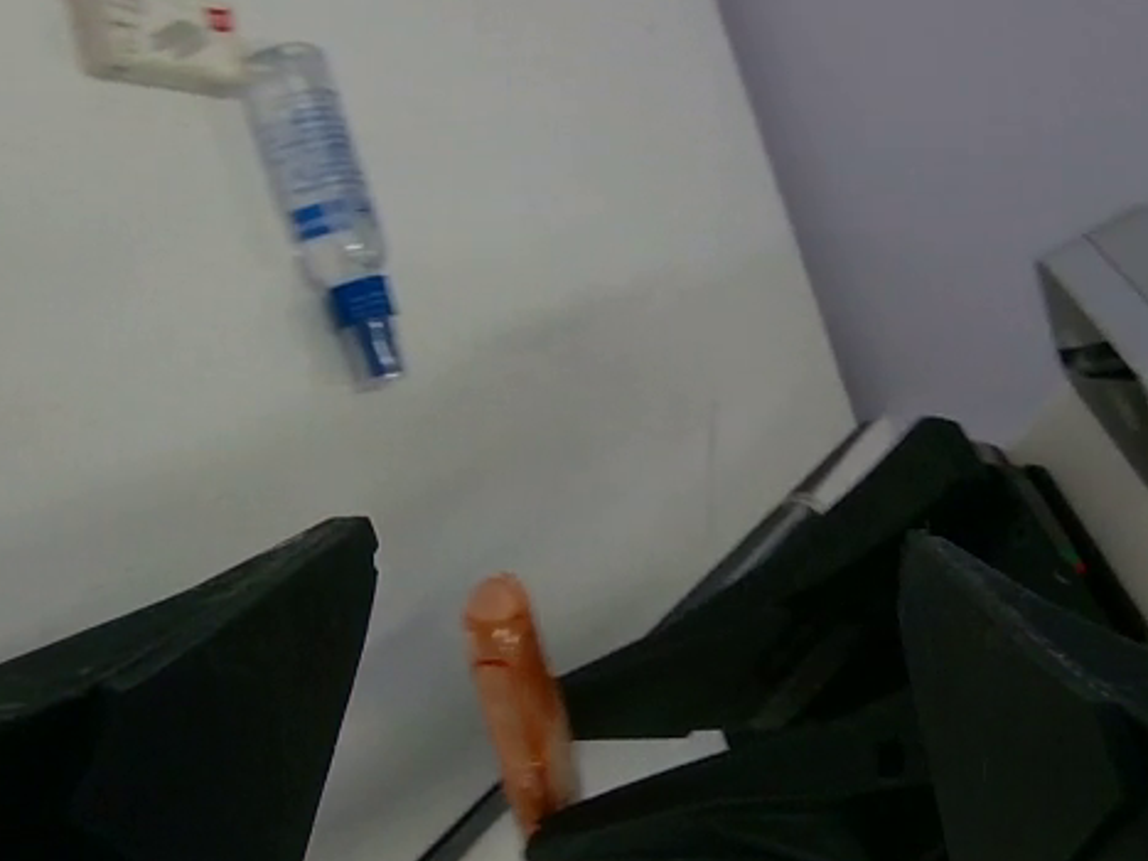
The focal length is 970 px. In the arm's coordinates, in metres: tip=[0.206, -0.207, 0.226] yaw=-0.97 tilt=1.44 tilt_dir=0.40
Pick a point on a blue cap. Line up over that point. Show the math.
Blue cap: pixel (365, 308)
Spot straight below the gripper: (2, 692)
Offset right in the picture ≈ 0.075 m
Offset up in the picture ≈ 0.156 m
Picture right, in the arm's axes = (cos(yaw), sin(yaw)) = (cos(-0.97), sin(-0.97)) = (0.565, -0.825)
Picture up, in the arm's axes = (-sin(yaw), cos(yaw)) = (0.825, 0.565)
Move = offset right · picture right + offset up · picture up = 0.075 · (0.565, -0.825) + 0.156 · (0.825, 0.565) = (0.171, 0.026) m
Target = tip + move = (0.206, -0.207) + (0.171, 0.026) = (0.377, -0.181) m
Distance to move = √(0.171² + 0.026²) = 0.173 m
Lined up before the move (within 0.02 m)? 0.173 ≥ 0.02, so no
